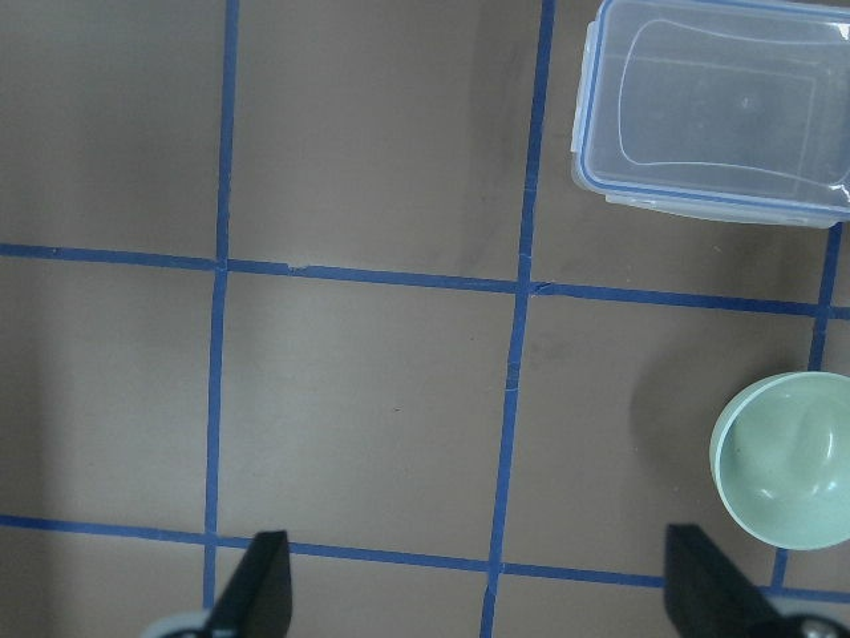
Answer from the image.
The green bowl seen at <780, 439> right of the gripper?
Yes.
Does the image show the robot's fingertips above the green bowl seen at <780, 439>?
No.
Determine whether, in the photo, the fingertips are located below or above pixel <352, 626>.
Above.
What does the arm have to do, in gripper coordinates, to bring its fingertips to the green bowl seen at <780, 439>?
Right: 27.0cm; down: 7.5cm; forward: 32.9cm.
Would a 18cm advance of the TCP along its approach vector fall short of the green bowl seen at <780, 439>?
Yes.
